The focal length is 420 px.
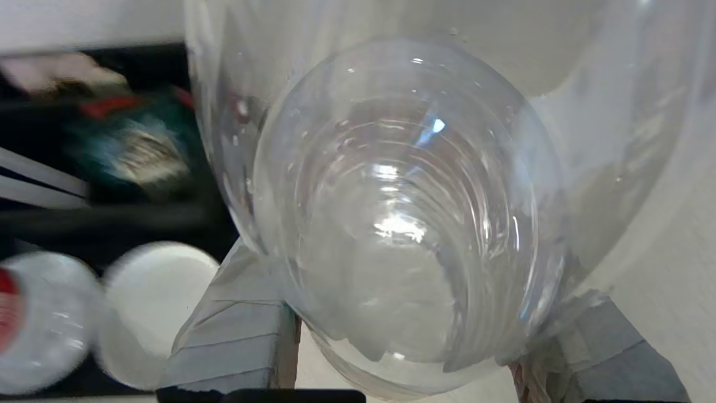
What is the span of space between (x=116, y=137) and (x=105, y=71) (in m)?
0.059

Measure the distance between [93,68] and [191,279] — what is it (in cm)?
16.8

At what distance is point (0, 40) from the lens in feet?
1.286

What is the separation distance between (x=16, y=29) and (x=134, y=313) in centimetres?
31.7

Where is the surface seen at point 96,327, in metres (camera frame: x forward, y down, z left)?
(0.272, 0.082, 0.171)

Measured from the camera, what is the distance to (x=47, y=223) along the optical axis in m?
0.288

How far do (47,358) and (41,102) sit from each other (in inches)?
6.79

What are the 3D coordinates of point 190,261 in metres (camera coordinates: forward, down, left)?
(0.284, 0.041, 0.113)

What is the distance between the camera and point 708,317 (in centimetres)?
27.6

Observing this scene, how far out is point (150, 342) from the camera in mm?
266

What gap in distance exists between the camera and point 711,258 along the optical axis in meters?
0.291

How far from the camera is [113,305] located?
276mm

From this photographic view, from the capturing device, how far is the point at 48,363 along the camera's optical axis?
0.887 ft

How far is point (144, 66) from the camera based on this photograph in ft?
0.998

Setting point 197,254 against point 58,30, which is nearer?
point 197,254

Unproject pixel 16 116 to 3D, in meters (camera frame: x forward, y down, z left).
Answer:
(0.293, -0.059, 0.239)

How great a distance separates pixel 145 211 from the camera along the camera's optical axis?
282 millimetres

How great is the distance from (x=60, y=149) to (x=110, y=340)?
5.83 inches

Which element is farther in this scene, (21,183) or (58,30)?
(58,30)

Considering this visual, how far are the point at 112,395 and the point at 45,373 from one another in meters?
0.048
